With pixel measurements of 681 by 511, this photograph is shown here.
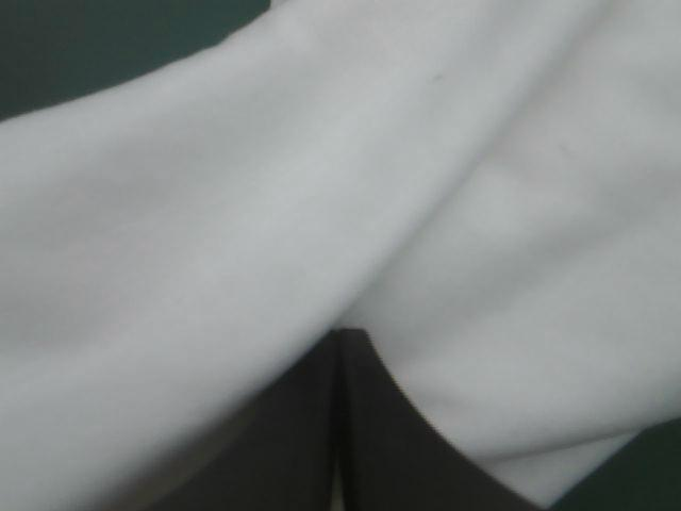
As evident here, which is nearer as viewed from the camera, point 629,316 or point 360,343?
point 360,343

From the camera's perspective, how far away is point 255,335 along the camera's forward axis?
0.114 m

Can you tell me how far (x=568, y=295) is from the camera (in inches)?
5.68

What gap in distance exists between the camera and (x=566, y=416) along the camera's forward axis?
0.435ft

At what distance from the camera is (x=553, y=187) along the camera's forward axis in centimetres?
14.8

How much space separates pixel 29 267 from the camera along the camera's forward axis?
115mm

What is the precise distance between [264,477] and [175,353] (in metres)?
0.052

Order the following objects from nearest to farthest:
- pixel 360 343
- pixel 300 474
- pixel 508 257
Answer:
pixel 300 474
pixel 360 343
pixel 508 257

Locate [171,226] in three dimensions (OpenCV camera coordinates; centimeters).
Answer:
(-3.8, -0.1, 12.2)

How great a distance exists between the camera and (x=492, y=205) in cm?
14.3

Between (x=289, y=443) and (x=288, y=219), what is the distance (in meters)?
0.060

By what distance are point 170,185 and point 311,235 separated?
1.37 inches

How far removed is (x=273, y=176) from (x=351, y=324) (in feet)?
0.133

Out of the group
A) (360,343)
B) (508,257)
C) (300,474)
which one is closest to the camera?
(300,474)

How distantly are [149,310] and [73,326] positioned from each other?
16mm

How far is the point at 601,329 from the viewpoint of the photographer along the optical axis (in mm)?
142

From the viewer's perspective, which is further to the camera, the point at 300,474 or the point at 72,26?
the point at 72,26

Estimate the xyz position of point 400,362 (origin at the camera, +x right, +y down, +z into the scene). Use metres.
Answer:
(0.016, 0.033, 0.131)

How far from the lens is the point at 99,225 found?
0.120 m

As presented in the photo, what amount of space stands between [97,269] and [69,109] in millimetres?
37

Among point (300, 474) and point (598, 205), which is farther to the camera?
point (598, 205)

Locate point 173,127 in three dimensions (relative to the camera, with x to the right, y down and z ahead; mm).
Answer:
(-38, -24, 124)

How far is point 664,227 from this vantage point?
151 mm
